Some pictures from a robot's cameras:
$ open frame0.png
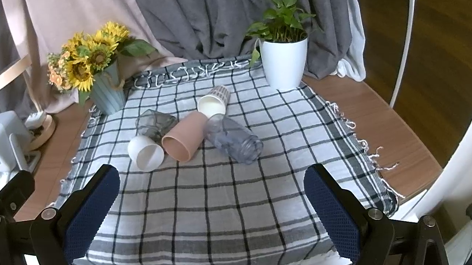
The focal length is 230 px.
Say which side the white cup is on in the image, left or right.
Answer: Left
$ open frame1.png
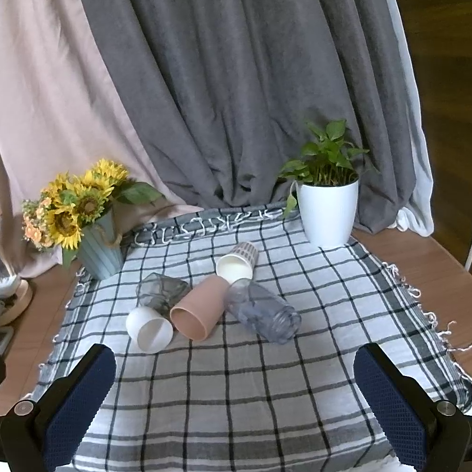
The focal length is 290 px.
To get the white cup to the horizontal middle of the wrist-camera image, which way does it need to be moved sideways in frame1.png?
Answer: Right
